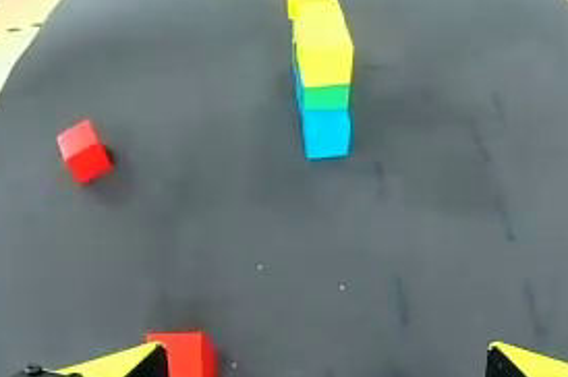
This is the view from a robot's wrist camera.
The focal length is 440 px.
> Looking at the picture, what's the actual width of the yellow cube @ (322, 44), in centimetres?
3.3 cm.
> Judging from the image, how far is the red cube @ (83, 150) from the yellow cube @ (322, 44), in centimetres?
18.3 cm.
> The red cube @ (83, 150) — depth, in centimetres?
27.2 cm.
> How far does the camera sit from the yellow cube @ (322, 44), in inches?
9.7 in.
